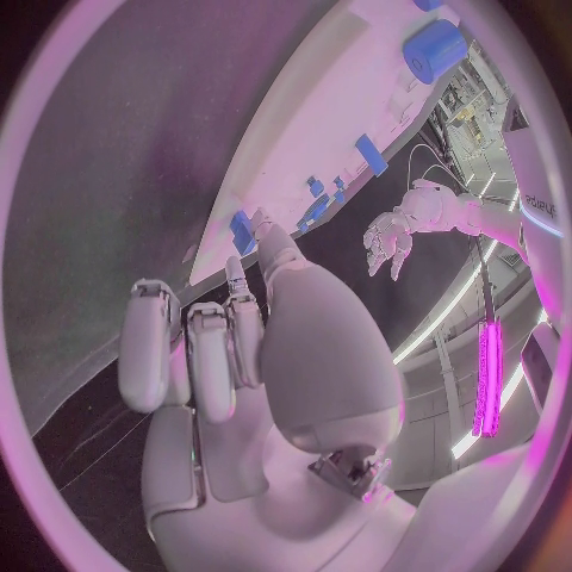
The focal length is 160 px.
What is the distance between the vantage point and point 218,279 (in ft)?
0.813

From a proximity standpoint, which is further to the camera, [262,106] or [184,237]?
[184,237]

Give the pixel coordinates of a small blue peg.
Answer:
[243,230]

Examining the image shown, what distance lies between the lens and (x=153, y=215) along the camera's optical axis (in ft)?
0.218

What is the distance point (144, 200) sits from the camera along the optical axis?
5.6cm

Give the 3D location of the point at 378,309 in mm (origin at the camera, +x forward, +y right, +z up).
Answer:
(1132, 770, -147)

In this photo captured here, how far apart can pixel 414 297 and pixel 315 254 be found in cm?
89.7

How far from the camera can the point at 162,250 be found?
9.4cm

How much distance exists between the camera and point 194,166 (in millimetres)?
66

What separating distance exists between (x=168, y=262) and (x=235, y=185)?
0.074 metres

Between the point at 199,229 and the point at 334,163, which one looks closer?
the point at 199,229

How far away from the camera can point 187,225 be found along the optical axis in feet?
0.321

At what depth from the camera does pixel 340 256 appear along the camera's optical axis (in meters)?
1.045

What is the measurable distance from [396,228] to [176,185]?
0.408 metres

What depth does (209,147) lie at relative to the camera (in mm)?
63

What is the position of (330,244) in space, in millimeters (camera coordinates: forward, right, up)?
(1045, 336, 224)

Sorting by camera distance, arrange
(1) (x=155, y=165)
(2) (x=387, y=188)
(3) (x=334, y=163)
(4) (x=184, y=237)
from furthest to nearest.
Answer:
(2) (x=387, y=188), (3) (x=334, y=163), (4) (x=184, y=237), (1) (x=155, y=165)
